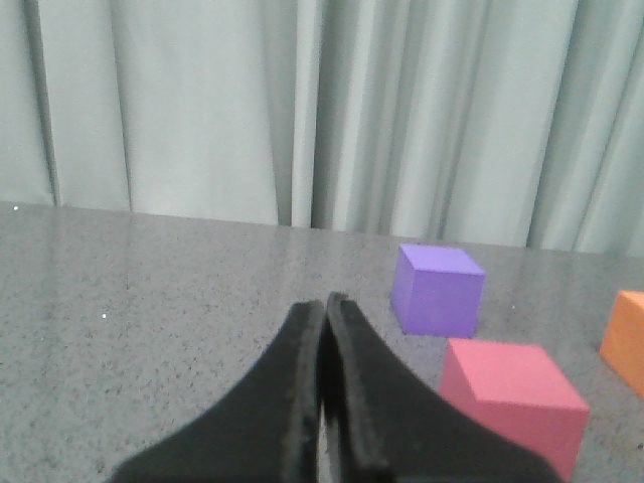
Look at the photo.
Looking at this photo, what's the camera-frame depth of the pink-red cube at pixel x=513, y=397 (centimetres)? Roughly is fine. 25 cm
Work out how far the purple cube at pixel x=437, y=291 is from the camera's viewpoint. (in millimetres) 416 mm
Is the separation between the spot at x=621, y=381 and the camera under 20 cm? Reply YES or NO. NO
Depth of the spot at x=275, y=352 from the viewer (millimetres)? 88 mm
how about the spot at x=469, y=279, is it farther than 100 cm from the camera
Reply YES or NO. NO
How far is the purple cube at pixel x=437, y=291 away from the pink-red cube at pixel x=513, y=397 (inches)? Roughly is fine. 6 in
